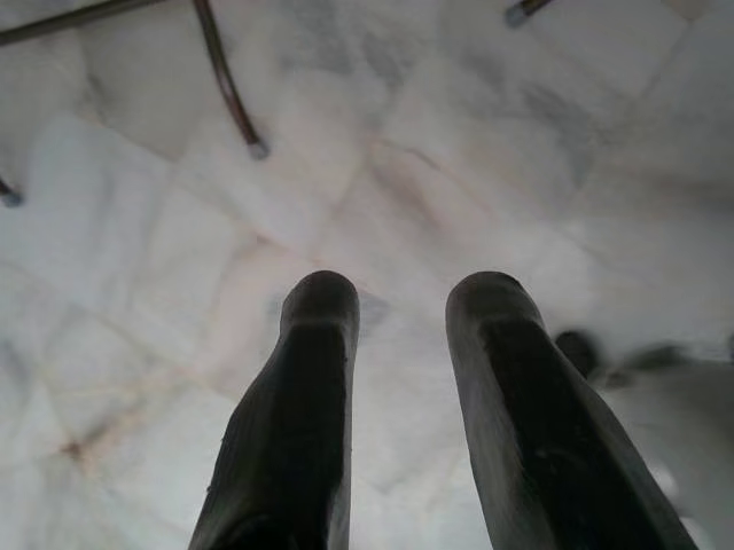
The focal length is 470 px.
the pale marble floor tiles at (173, 229)/point (530, 157) farther from lens - the pale marble floor tiles at (173, 229)
point (220, 34)/point (539, 207) farther from lens - point (220, 34)
point (529, 46)/point (147, 148) farther from lens - point (147, 148)
estimated 3D distance, the pale marble floor tiles at (173, 229) to point (147, 148) - 15.2 cm
point (449, 88) depth (from camera) - 65.3 cm
